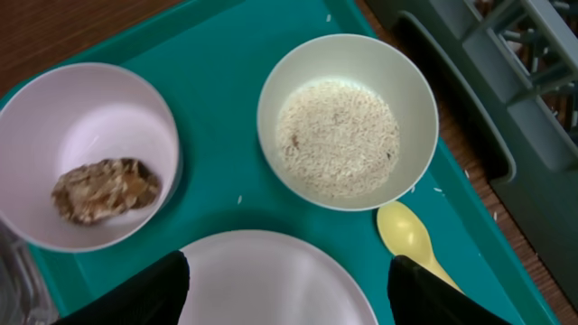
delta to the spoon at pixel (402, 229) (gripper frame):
Right by 85 mm, then down by 69 mm, then forward by 104 mm.
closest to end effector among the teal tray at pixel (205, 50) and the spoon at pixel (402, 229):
The spoon.
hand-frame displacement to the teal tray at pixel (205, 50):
Left by 70 mm, then up by 50 mm, then forward by 189 mm.
